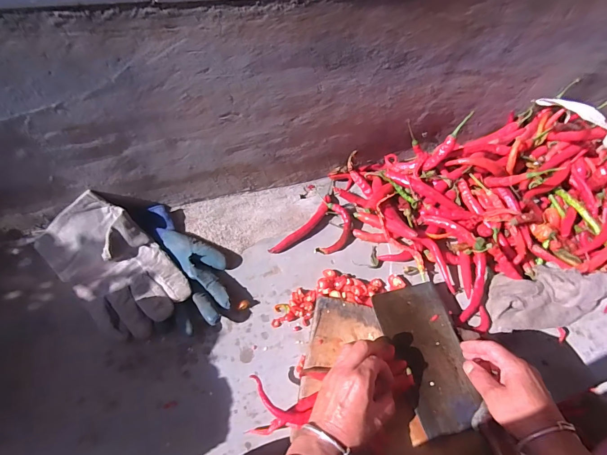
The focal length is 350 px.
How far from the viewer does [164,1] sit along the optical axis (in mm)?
352

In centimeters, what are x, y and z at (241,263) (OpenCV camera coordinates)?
(-9.9, 5.7, 55.5)

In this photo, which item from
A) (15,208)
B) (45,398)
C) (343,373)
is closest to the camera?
(343,373)

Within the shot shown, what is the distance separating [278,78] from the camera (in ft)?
1.51

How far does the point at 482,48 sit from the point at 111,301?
66.1cm

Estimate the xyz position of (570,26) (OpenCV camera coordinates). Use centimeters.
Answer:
(42.5, -32.0, 55.7)

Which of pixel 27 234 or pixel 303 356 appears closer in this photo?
pixel 303 356

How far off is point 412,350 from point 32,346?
1.691ft

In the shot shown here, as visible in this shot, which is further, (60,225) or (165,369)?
(60,225)

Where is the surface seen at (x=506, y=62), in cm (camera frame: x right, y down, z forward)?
(33.2, -27.1, 57.4)

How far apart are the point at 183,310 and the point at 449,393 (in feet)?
1.22

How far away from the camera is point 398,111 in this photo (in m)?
0.58

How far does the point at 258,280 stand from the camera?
0.54 m

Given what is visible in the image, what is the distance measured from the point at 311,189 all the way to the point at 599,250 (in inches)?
20.08

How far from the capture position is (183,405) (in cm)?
44.4

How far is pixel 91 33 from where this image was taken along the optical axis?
1.166 ft

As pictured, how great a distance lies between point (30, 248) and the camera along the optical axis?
531 millimetres

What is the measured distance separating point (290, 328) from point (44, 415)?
32.0 centimetres

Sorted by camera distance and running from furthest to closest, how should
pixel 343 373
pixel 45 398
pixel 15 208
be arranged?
pixel 15 208, pixel 45 398, pixel 343 373

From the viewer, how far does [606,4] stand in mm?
547

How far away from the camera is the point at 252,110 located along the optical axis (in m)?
0.49

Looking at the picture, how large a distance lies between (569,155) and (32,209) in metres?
0.91

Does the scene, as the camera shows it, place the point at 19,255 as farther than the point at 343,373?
Yes
